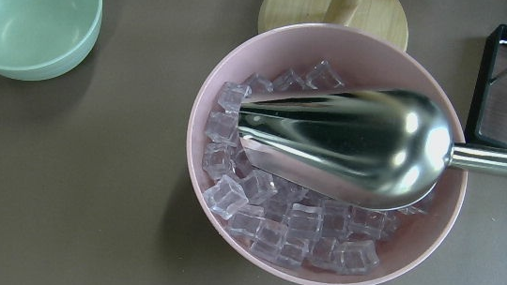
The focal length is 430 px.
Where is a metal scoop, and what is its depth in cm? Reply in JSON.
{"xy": [370, 148], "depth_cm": 29.2}
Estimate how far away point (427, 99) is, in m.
0.296
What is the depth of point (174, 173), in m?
0.396
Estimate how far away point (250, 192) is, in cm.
33.2
